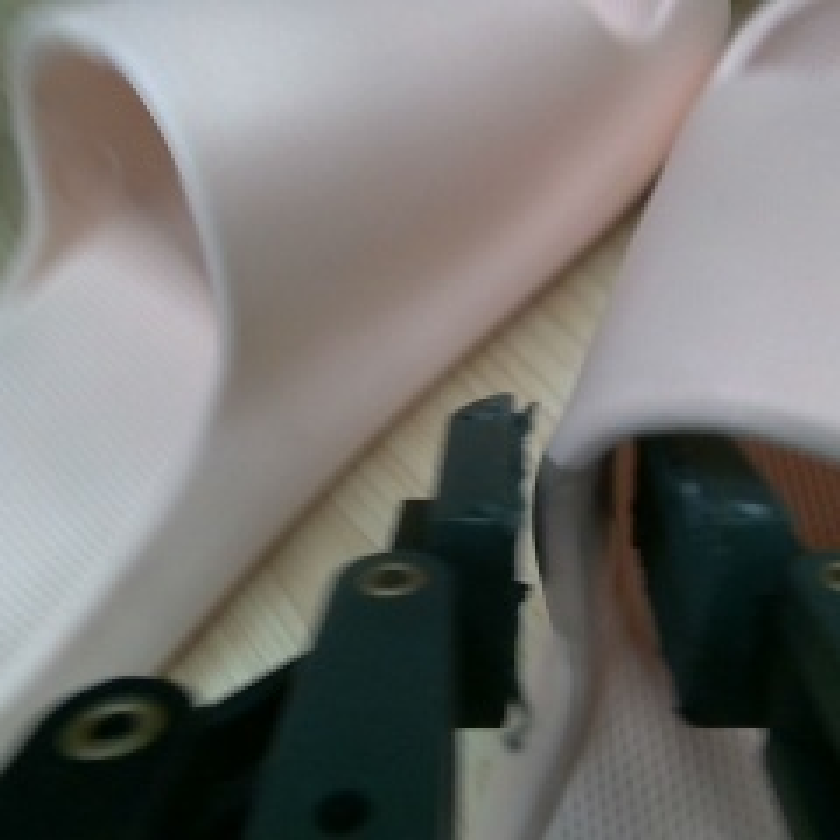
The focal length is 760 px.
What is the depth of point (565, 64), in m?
0.146
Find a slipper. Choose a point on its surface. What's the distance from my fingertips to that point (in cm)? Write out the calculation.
Where the fingertips would meet: at (576, 463), depth: about 11.2 cm
Slipper: at (323, 169), depth: about 12.6 cm
Forward = object depth - fingertip depth = 12.6 - 11.2 = 1.4 cm
Right of the fingertips: about -4.1 cm
Down from the fingertips: about -4.8 cm
Straight-line distance = sqrt(forward^2 + right^2 + down^2) = sqrt(1.4^2 + (-4.1)^2 + (-4.8)^2) = 6.5 cm
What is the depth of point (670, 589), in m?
0.084
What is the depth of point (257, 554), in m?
0.166
